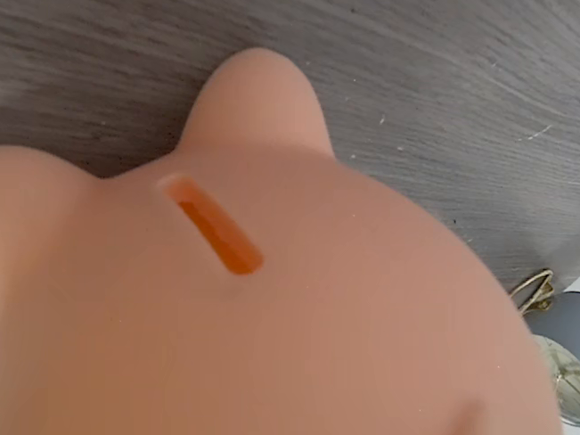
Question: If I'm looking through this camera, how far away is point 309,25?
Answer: roughly 136 millimeters

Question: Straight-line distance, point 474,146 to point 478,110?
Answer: roughly 22 millimeters

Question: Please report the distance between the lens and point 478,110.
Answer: roughly 213 millimeters

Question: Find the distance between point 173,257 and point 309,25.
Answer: roughly 71 millimeters

